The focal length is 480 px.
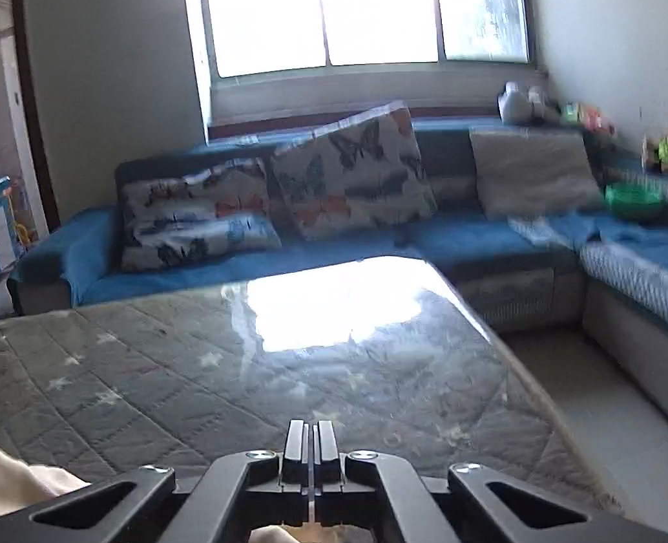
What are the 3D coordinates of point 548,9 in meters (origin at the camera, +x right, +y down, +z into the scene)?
(1.377, -1.705, 2.537)

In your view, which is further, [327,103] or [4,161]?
[4,161]

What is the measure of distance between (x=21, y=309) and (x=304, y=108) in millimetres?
1910

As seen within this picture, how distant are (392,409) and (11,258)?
12.526 feet

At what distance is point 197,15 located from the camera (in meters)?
2.226

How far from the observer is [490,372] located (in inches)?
14.80

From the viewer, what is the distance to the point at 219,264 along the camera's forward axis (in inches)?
65.25

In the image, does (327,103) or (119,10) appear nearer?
(119,10)

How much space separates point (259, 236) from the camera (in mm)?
1776

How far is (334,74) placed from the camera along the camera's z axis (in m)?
2.667

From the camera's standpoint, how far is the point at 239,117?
252.1 cm

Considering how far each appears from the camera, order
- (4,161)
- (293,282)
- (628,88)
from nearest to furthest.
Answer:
1. (293,282)
2. (628,88)
3. (4,161)

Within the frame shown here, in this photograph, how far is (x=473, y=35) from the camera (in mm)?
2802

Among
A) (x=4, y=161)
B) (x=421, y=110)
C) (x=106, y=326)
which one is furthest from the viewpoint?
(x=4, y=161)

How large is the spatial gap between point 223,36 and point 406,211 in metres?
1.643

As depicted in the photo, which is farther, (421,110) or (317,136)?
(421,110)

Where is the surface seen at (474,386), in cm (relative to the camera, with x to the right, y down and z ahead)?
(11.2, 8.9, 36.3)

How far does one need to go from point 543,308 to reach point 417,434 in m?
1.471

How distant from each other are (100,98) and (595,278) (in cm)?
218.2

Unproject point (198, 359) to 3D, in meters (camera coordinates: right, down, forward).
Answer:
(-0.127, 0.082, 0.436)

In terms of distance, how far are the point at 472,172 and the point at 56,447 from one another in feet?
6.855

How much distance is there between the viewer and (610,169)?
2.081 metres

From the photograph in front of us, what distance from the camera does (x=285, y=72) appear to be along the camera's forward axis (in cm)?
267.3
